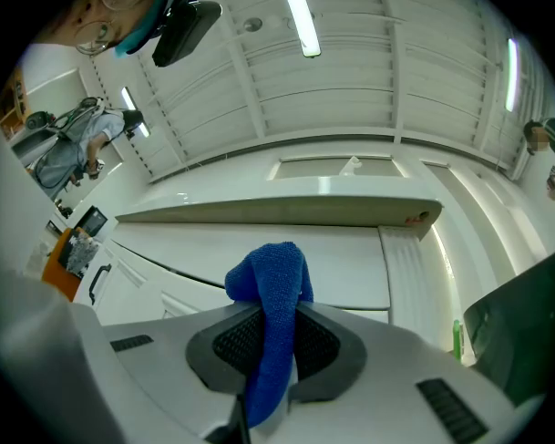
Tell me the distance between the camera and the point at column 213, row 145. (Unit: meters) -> Maybe 2.34 meters.
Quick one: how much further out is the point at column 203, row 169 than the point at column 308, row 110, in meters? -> Depth difference is 0.71 meters.
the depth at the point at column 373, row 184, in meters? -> Estimated at 0.13 meters.
